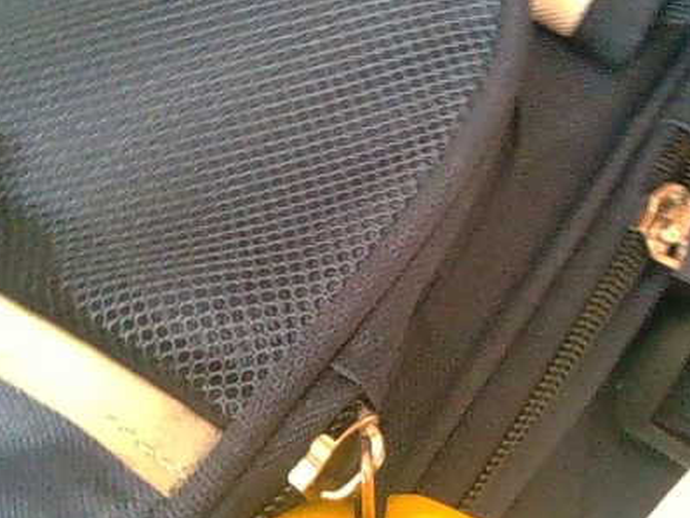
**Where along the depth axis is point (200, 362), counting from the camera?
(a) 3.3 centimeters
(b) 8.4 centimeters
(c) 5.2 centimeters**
(b)

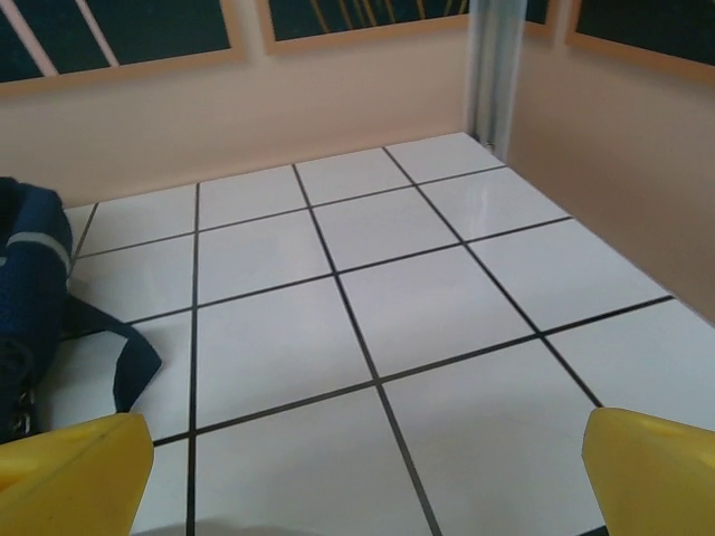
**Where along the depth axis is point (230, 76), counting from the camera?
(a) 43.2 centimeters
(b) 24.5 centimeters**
(a)

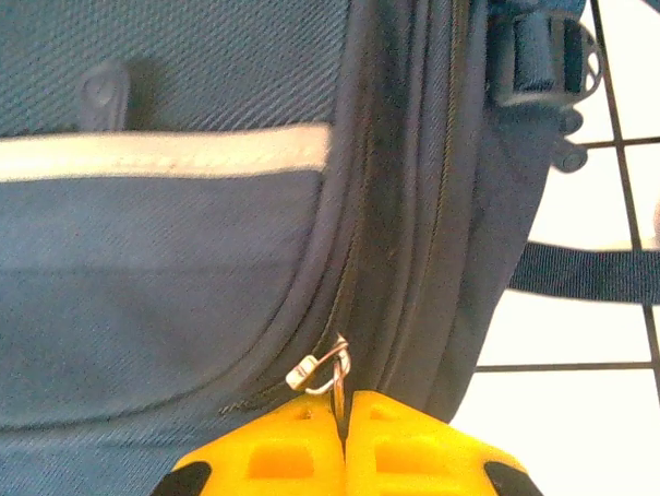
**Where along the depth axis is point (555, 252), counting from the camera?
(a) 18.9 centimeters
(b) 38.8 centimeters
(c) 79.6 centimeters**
(a)

